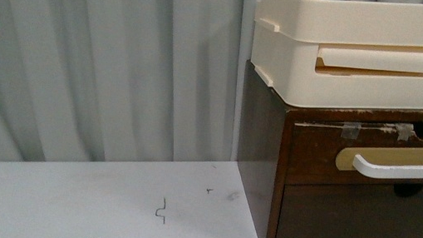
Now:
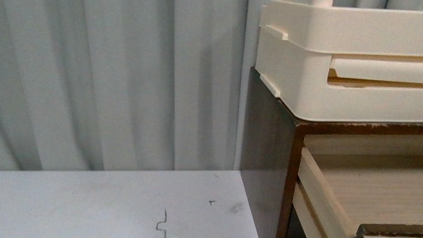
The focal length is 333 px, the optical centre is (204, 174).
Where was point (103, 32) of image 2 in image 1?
[105, 26]
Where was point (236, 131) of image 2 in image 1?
[233, 123]
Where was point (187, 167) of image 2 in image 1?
[185, 158]
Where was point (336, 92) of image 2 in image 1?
[324, 80]
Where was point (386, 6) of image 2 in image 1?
[376, 1]
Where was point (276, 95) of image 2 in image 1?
[269, 84]
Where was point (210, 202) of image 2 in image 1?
[208, 190]
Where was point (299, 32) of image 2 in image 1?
[289, 23]
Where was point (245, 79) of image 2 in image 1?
[241, 72]
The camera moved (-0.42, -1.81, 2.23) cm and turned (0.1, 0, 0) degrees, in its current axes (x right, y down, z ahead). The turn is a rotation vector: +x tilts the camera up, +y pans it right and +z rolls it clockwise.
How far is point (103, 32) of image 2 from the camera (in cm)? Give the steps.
In image 1: (105, 26)
Lens distortion: small
Corrected for the turn = (105, 26) rotated by (-0.1, 0, 0) degrees = (105, 27)
Disparity in y = 27 - 32 = -5 px, too small to triangulate
Estimated depth ≈ 52.5 cm
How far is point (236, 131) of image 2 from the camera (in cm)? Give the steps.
In image 1: (233, 123)
Lens distortion: small
Corrected for the turn = (233, 123) rotated by (-0.1, 0, 0) degrees = (233, 124)
Disparity in y = 124 - 131 = -7 px, too small to triangulate
Estimated depth ≈ 63.8 cm
